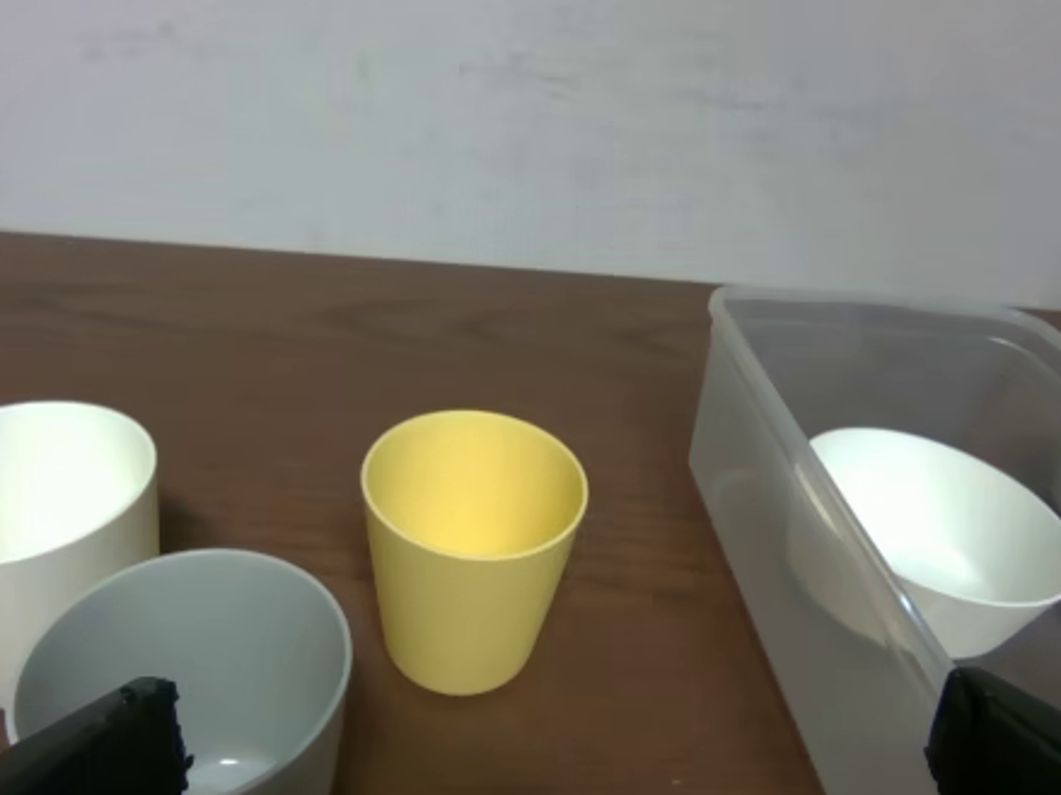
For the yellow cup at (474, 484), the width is 2.4in.
